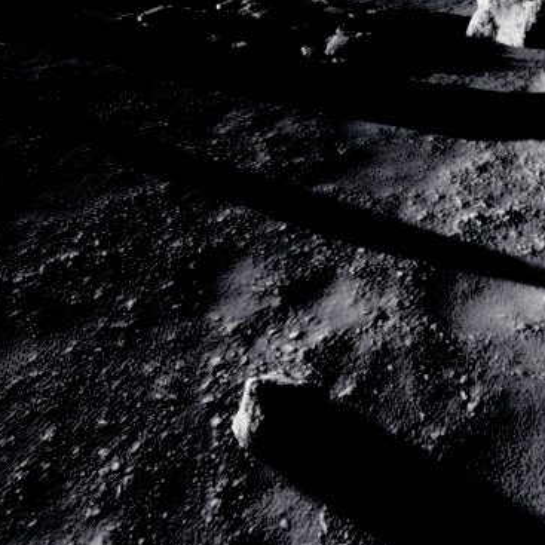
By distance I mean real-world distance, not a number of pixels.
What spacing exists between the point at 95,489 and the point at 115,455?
235 mm

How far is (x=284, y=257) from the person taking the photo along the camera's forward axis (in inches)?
190

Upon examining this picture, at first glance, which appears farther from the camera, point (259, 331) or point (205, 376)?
point (259, 331)

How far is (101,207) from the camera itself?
5596 mm

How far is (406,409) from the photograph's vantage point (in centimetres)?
339

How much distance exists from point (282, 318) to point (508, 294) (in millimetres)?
1920

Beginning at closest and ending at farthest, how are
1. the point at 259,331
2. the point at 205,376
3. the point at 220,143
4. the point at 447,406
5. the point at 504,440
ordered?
the point at 504,440, the point at 447,406, the point at 205,376, the point at 259,331, the point at 220,143

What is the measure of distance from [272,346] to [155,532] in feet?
5.06

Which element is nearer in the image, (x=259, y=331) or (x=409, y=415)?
(x=409, y=415)

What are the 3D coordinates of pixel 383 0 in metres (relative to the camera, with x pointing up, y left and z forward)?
(8.15, -3.30, 13.70)

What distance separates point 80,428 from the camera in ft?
11.1

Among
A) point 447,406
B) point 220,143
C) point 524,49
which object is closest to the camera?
point 447,406

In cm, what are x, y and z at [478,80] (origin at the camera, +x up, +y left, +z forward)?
(345, -367, 839)

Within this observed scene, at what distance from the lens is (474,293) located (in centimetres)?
420

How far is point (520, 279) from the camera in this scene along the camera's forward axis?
4.28m

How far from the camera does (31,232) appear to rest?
5189 mm

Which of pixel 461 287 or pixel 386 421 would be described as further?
pixel 461 287

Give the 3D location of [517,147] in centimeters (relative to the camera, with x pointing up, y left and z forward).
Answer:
(167, -321, 628)

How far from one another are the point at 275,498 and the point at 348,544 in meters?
0.48

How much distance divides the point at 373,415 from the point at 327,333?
81 cm

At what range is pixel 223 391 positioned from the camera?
362 cm

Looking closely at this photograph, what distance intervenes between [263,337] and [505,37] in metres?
9.33

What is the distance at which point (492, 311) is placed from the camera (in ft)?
13.2
